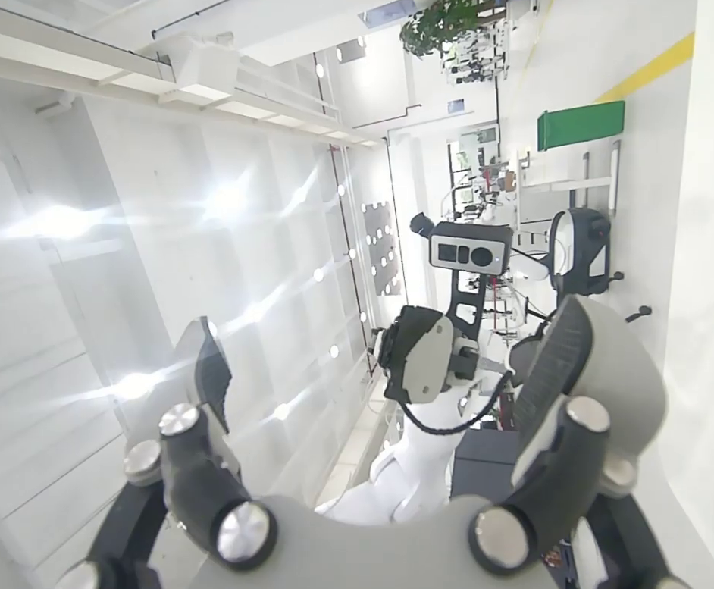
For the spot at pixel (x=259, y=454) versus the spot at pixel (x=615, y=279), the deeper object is the spot at pixel (x=259, y=454).
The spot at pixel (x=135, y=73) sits 10.8 feet from the camera.
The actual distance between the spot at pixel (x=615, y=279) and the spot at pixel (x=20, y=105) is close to 17.1 feet.
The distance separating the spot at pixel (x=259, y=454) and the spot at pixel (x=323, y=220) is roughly 14.6 feet.
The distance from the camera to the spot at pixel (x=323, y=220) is 23.3 feet.
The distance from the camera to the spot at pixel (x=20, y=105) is 10.9 feet.
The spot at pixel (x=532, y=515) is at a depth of 0.2 feet.
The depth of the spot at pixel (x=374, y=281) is 27.0 feet.
